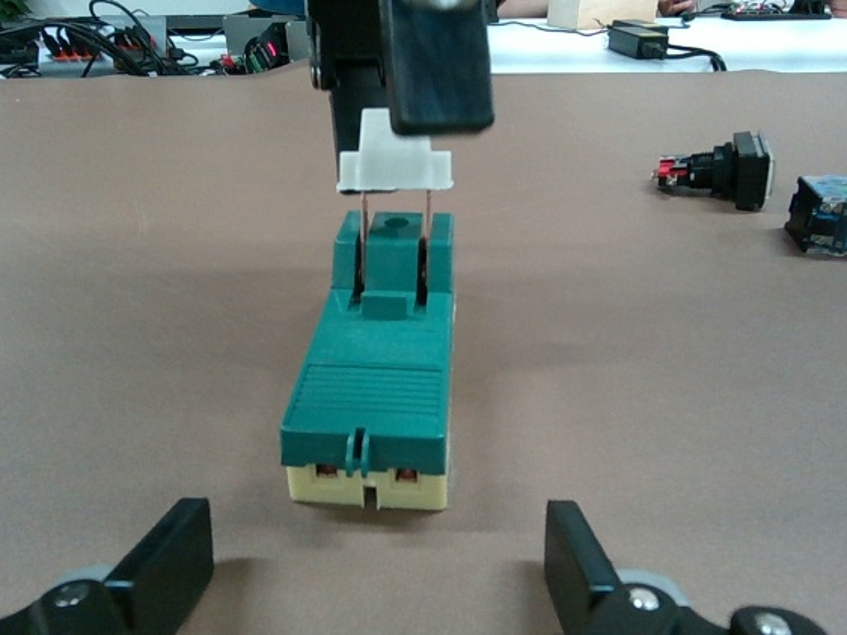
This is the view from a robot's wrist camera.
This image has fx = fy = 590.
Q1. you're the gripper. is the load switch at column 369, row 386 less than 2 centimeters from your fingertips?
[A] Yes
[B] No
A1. B

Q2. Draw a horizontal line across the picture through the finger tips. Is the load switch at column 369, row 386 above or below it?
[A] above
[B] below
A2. A

